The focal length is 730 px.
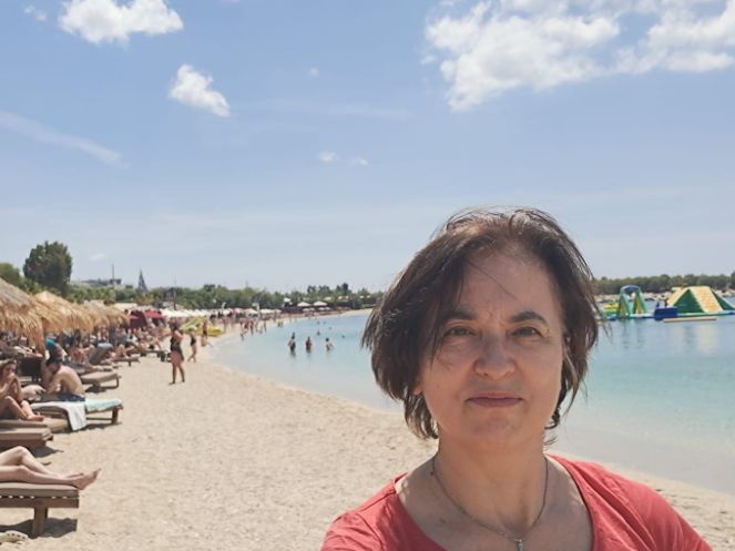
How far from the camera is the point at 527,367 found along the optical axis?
1182mm

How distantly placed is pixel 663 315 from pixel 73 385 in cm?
7135

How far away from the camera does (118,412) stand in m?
12.4

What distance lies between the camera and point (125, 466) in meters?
8.39

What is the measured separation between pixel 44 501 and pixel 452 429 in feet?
17.1

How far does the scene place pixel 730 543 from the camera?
664 cm

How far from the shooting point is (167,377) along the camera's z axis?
22499 millimetres

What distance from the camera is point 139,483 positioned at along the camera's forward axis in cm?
748

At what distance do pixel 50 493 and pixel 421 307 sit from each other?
5153 mm

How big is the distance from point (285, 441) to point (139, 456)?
2.59m

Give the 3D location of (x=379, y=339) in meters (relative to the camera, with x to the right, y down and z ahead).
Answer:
(0.02, 0.12, 1.36)

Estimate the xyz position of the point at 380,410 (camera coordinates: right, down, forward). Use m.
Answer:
(0.31, 3.26, 17.66)

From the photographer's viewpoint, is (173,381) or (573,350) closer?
(573,350)

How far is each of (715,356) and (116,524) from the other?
3611cm

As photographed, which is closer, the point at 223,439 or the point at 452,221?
the point at 452,221

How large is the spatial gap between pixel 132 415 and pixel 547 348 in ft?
41.9

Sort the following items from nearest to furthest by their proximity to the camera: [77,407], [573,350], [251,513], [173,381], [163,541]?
[573,350] < [163,541] < [251,513] < [77,407] < [173,381]

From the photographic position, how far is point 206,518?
632 cm

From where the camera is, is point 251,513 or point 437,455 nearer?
point 437,455

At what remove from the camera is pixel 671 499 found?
28.1ft

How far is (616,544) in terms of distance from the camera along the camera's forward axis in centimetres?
124

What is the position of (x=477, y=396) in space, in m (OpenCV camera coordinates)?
(0.17, 0.19, 1.17)

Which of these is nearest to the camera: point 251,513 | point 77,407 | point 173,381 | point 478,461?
point 478,461
